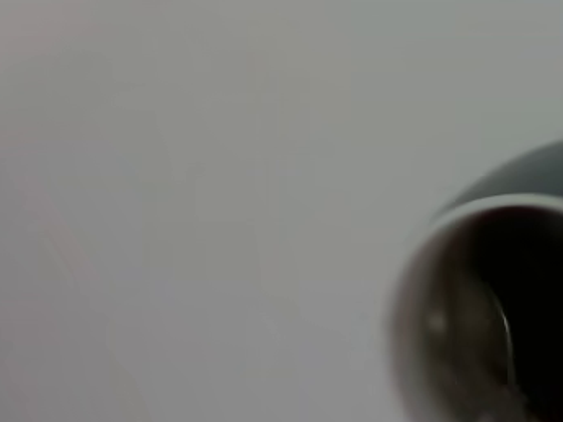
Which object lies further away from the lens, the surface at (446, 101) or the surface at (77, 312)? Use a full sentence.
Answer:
Ranking the surface at (446, 101) and the surface at (77, 312) by depth, the farther comes out as the surface at (77, 312).
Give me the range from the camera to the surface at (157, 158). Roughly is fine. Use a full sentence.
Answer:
Looking through the camera, the surface at (157, 158) is about 36 cm away.
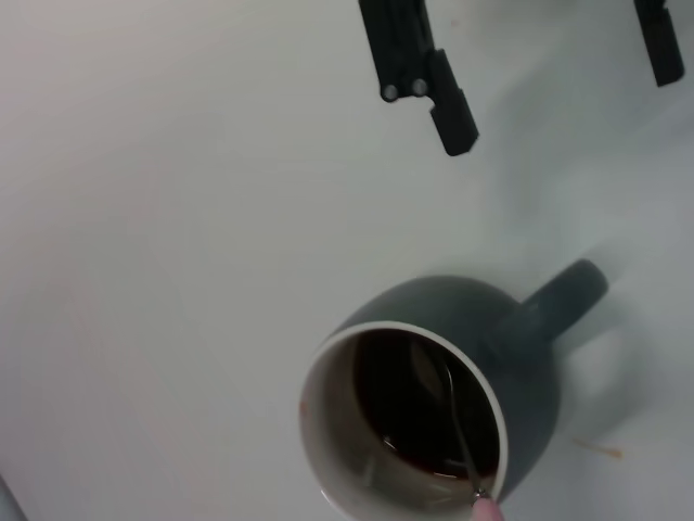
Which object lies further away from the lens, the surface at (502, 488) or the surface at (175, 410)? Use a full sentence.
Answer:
Ranking the surface at (502, 488) and the surface at (175, 410) by depth, the farther comes out as the surface at (175, 410).
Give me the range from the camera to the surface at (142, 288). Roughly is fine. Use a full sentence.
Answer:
Looking through the camera, the surface at (142, 288) is about 39 cm away.
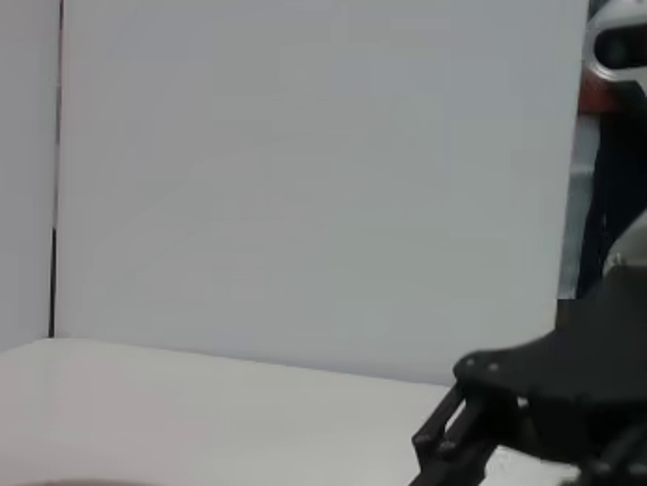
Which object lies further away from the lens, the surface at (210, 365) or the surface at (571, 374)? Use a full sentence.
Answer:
Ranking the surface at (210, 365) and the surface at (571, 374) by depth, the farther comes out as the surface at (210, 365).
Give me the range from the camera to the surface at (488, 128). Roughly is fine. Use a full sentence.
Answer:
Looking through the camera, the surface at (488, 128) is about 80 cm away.
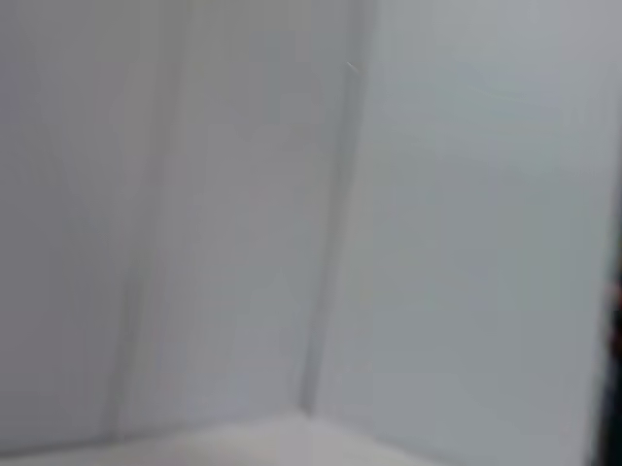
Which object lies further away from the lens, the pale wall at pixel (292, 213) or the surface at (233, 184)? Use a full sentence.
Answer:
Ranking the pale wall at pixel (292, 213) and the surface at (233, 184) by depth, the farther comes out as the pale wall at pixel (292, 213).
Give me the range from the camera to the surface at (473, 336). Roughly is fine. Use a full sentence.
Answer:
Looking through the camera, the surface at (473, 336) is about 82 cm away.
